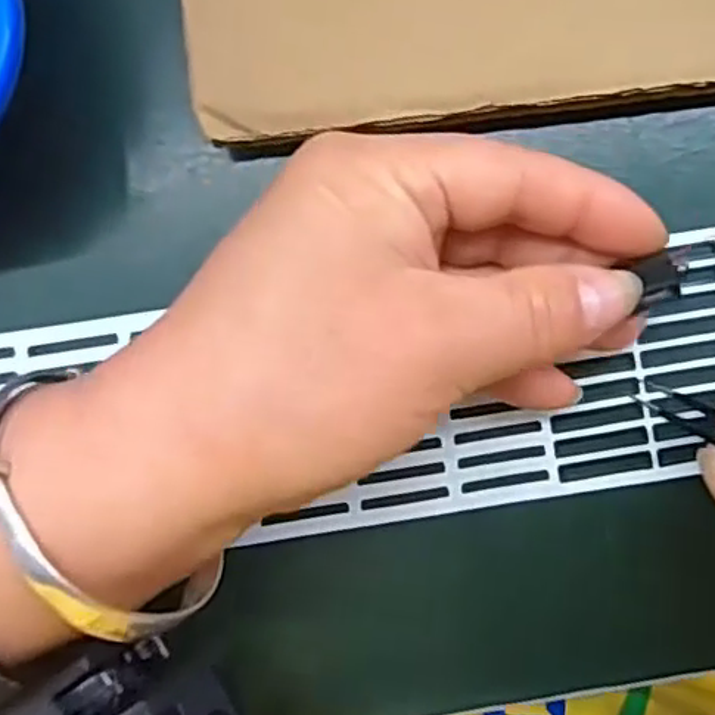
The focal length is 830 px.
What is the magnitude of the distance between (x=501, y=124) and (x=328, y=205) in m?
0.077

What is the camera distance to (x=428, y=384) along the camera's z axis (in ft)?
0.528

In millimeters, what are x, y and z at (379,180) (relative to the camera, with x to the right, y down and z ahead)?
(5, -36, 164)

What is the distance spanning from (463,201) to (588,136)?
2.87 inches

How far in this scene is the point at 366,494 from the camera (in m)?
0.237

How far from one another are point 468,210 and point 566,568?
0.390 ft

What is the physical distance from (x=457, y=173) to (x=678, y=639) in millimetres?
154

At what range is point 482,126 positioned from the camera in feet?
0.703

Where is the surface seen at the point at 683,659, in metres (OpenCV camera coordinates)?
(0.094, 0.086, 0.237)

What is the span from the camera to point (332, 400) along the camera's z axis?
0.157 meters

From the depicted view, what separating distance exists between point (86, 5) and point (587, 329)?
16.7 cm

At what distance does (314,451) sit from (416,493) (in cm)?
8.4

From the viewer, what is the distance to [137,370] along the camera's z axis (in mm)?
167

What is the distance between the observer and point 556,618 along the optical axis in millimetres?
241

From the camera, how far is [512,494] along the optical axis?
23.5cm

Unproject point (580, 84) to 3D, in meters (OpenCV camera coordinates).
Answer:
(0.059, -0.073, 0.208)

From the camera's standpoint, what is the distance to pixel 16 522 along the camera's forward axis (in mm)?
165

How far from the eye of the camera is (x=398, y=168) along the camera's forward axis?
16.5 cm
